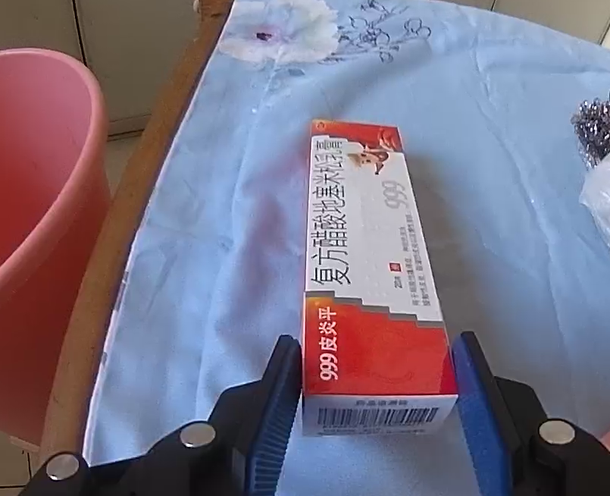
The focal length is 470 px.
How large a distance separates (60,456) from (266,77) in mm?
232

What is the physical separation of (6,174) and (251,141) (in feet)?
0.768

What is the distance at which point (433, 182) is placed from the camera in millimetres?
221

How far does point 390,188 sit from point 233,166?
0.081 metres

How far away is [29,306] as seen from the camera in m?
0.179

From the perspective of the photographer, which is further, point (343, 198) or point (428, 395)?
point (343, 198)

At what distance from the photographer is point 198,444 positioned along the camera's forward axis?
0.260 feet

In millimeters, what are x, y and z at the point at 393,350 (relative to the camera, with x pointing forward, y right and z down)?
(121, 23, 27)

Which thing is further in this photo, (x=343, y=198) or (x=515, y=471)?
(x=343, y=198)

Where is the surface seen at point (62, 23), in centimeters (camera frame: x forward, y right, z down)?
(64.7, -42.4, -36.3)

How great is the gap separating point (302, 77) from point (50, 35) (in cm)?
64.5

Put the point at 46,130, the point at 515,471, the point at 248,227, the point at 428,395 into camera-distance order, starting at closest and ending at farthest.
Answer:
the point at 515,471 → the point at 428,395 → the point at 248,227 → the point at 46,130

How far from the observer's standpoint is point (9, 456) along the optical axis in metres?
0.586

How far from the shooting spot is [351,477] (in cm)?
13.8

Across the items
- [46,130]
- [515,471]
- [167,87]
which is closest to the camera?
[515,471]

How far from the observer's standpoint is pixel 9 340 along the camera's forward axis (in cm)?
17.8

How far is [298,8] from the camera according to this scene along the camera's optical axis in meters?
0.303

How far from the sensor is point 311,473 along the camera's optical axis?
0.455ft

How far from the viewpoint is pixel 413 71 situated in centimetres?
27.5

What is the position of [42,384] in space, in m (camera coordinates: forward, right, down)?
(0.226, -0.150, 0.076)

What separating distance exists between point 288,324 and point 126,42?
0.732m

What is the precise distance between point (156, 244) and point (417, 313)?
0.110 metres

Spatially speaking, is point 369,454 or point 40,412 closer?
point 369,454
